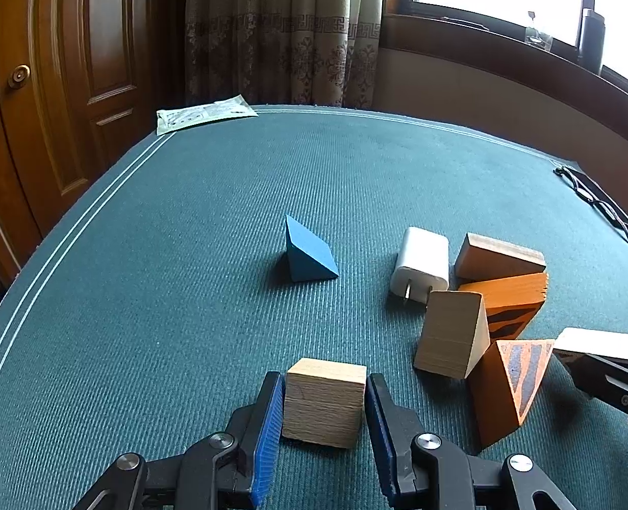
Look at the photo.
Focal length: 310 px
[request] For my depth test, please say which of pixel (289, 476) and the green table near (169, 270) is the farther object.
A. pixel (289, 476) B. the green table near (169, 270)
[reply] B.
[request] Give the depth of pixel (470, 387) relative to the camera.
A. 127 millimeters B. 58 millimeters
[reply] A.
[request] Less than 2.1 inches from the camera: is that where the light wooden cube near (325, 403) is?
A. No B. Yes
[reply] A.
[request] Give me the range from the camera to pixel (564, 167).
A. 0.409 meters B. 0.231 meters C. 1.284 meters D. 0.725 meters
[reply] A.
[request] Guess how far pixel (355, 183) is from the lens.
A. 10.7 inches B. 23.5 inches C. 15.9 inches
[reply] A.
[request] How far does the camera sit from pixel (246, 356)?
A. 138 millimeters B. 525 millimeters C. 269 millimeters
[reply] A.
